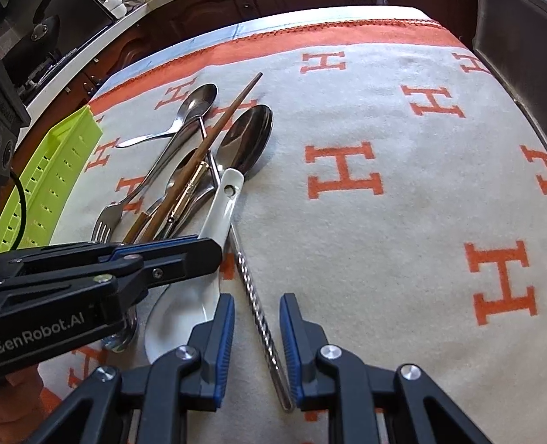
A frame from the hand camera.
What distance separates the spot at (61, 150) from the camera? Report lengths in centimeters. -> ~23.1 cm
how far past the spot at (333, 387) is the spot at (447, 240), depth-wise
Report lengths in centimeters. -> ~5.5 cm
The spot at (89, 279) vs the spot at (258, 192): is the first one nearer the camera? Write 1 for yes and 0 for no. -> 1
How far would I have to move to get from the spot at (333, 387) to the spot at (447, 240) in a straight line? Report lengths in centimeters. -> ~10.2 cm
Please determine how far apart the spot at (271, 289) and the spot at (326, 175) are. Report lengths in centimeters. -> ~7.8 cm
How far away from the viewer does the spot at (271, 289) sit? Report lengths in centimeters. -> ~13.6 cm
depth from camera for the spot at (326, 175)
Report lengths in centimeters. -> ~16.4 cm
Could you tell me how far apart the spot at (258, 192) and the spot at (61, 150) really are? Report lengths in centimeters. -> ~25.3 cm
